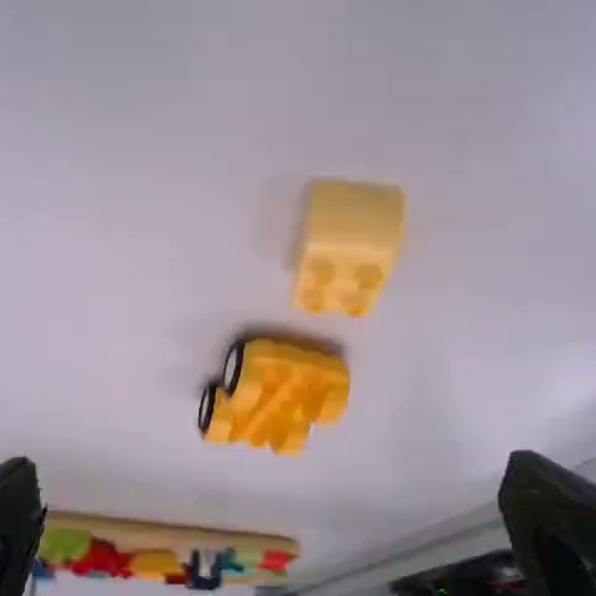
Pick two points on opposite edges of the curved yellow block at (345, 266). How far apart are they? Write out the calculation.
Actual size ≈ 5.2 cm
Edge pixels: (340, 313), (356, 181)
Size in pixels = √((356 − 340)² + (313 − 181)²) = 133 px
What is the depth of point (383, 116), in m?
0.151
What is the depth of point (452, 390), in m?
0.290
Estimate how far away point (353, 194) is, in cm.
17.1
